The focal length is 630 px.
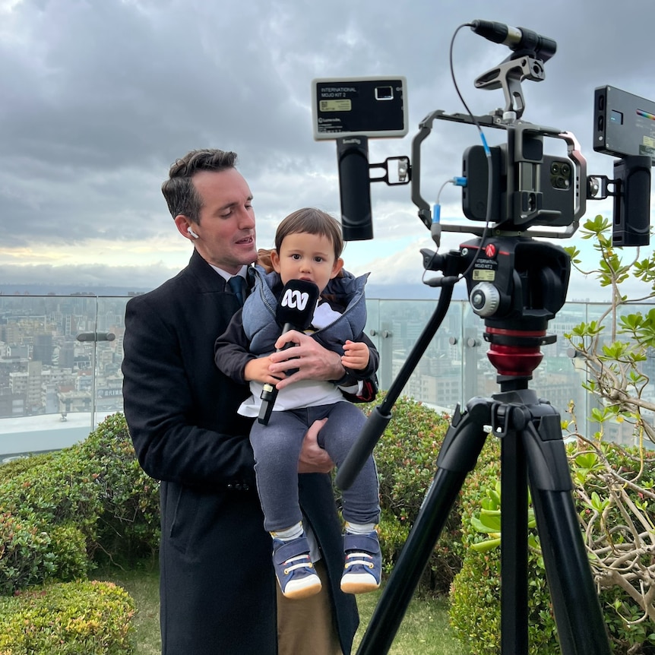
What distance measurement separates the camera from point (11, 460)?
4082 millimetres

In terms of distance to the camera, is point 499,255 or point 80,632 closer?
point 499,255

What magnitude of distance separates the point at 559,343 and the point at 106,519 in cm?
303

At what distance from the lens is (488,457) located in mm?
3023

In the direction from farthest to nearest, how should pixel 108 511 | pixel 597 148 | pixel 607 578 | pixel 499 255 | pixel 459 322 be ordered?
pixel 459 322 → pixel 108 511 → pixel 607 578 → pixel 597 148 → pixel 499 255

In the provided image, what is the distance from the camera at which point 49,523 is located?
3.01 metres

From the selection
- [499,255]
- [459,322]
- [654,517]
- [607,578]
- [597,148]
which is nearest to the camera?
[499,255]

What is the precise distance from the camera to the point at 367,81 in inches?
46.5

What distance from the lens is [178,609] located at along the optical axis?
1473 millimetres

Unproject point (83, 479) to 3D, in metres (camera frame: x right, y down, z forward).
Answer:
(-1.23, 0.77, 3.21)

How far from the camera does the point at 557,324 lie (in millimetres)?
3740

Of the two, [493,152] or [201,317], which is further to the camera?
[201,317]

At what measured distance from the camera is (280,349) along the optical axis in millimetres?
1401

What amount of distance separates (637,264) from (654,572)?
0.95 m

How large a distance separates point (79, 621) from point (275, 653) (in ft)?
4.02

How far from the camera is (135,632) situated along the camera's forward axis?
2902 millimetres

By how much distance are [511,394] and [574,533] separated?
0.25 metres

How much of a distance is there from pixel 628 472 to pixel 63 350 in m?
3.54

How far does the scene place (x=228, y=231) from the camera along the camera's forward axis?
153 cm

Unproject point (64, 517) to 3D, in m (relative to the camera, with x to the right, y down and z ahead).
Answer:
(-1.29, 0.94, 3.12)

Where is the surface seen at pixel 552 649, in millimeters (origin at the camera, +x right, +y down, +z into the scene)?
(758, 1082, 2133)

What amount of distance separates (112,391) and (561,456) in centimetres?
383

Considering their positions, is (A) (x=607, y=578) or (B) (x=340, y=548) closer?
(B) (x=340, y=548)
